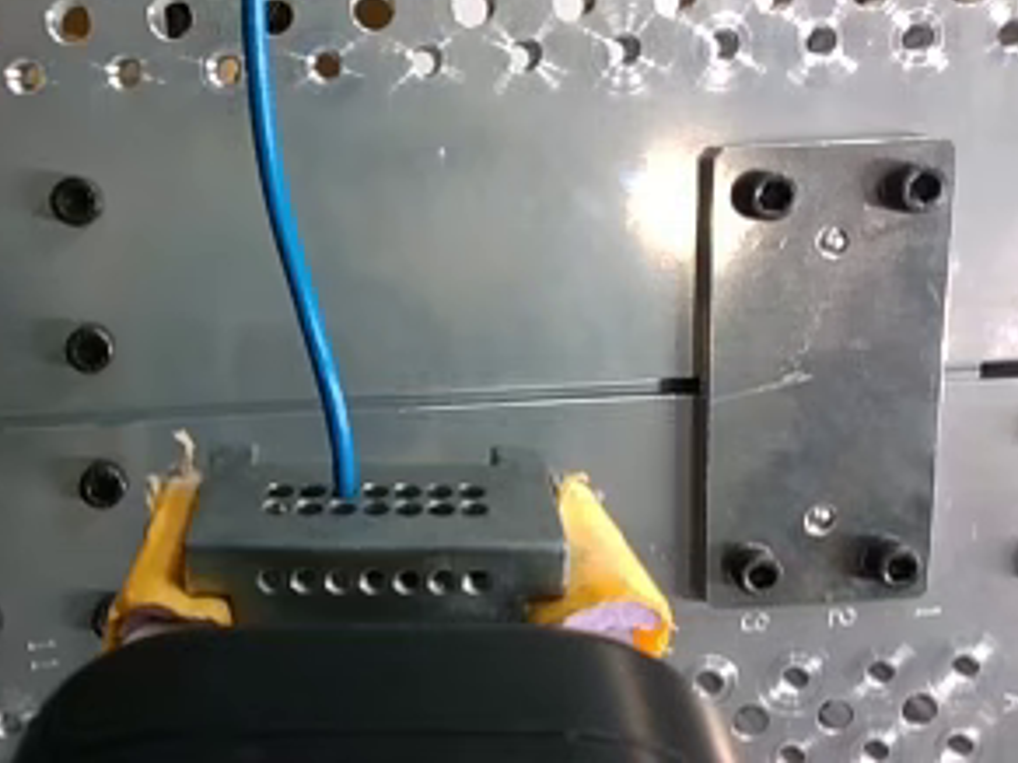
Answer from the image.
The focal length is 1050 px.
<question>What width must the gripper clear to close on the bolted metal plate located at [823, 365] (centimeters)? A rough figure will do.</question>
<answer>~5cm</answer>
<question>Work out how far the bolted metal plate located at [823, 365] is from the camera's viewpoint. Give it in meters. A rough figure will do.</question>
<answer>~0.22m</answer>
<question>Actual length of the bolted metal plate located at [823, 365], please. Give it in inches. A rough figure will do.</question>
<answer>~4in</answer>
